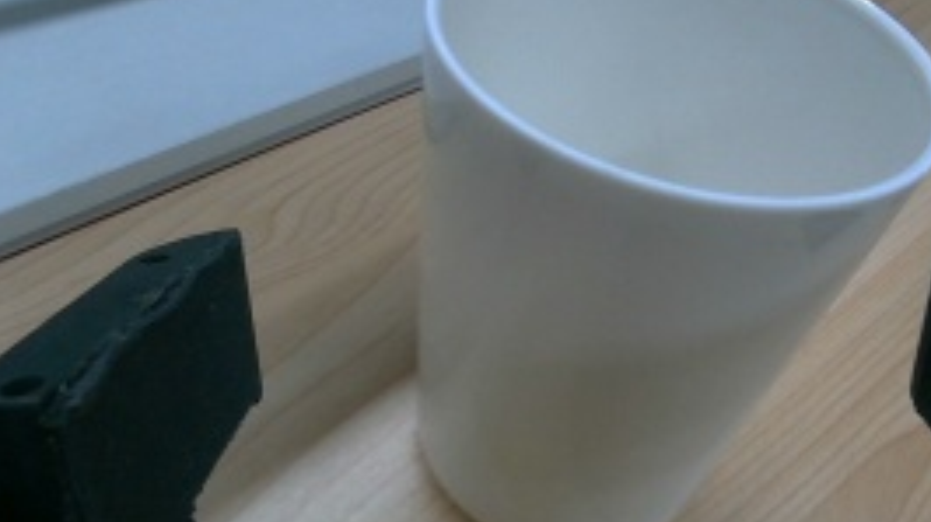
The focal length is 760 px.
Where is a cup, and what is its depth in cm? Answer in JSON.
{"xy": [645, 215], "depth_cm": 8.8}
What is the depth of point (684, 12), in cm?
14.1
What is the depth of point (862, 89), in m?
0.123
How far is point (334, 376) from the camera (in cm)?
17.8
